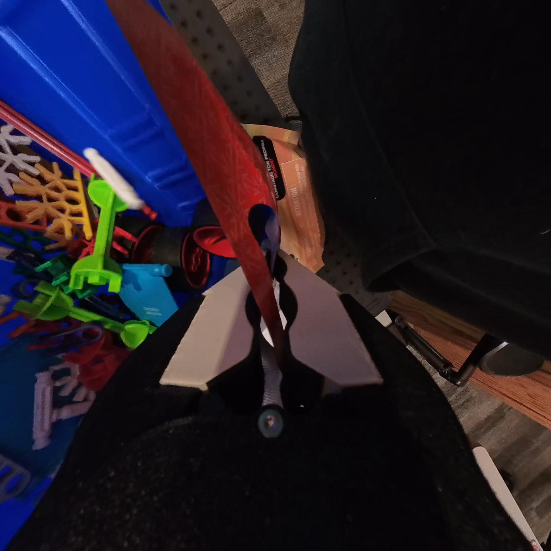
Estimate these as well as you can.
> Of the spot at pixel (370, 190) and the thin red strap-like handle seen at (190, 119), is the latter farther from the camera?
no
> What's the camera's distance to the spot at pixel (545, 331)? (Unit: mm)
Approximately 162 millimetres.
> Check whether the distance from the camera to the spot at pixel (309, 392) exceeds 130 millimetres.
no
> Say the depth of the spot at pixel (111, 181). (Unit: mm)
132 millimetres, roughly.
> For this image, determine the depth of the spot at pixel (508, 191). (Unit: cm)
That's 11.7 centimetres.
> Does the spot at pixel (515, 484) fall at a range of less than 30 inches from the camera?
no
